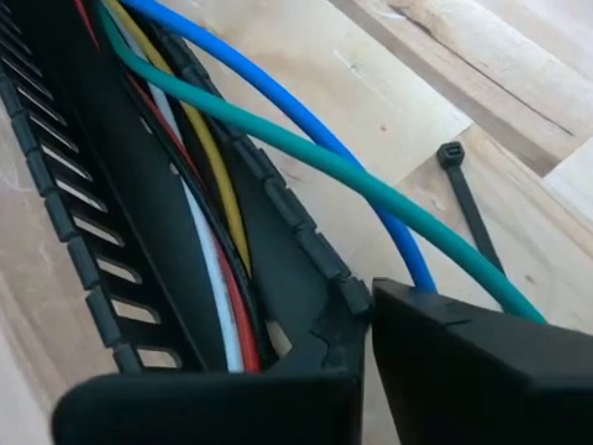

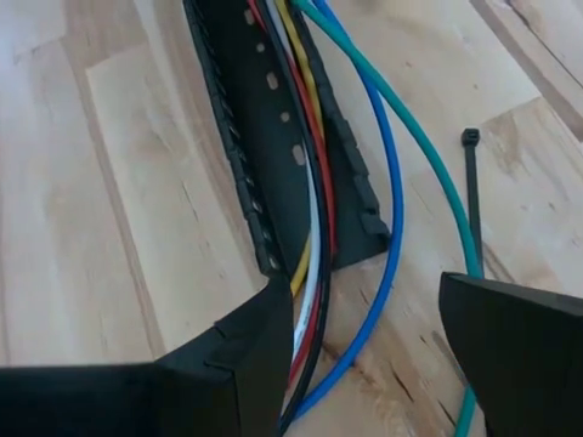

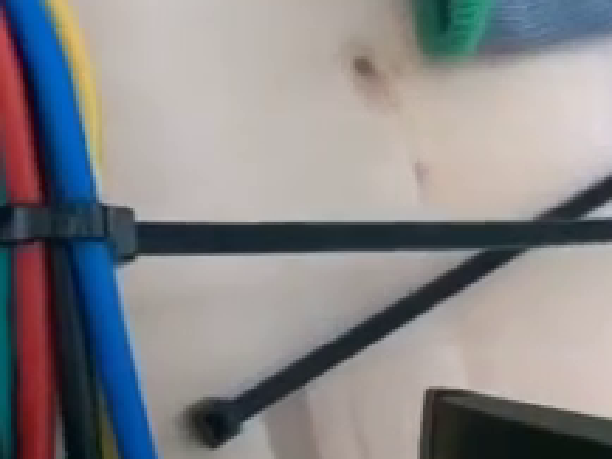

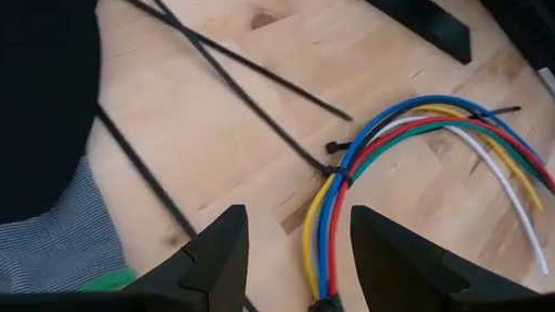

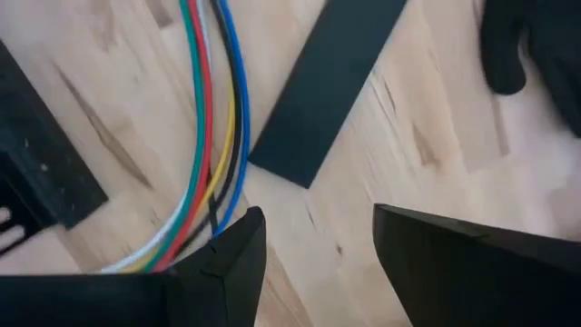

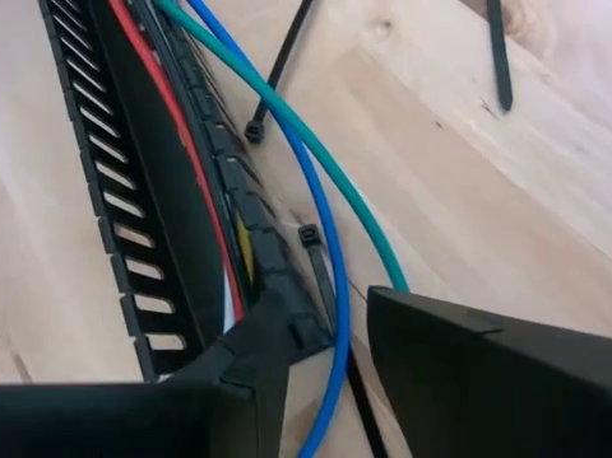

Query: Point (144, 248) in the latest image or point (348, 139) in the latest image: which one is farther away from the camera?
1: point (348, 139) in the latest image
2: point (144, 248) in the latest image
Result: 1
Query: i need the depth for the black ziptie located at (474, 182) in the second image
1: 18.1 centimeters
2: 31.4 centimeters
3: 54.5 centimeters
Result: 1
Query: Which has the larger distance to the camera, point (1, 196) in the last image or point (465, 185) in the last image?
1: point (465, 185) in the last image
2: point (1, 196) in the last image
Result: 2
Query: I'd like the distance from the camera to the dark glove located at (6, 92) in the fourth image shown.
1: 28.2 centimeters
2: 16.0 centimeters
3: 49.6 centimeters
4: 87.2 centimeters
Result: 2
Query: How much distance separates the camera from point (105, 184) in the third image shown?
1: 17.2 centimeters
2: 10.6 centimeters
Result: 1
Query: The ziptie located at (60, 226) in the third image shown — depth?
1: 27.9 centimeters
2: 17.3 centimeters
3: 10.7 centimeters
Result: 3
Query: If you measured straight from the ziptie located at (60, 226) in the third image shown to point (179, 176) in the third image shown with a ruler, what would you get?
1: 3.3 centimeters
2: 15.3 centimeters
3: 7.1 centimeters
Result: 3
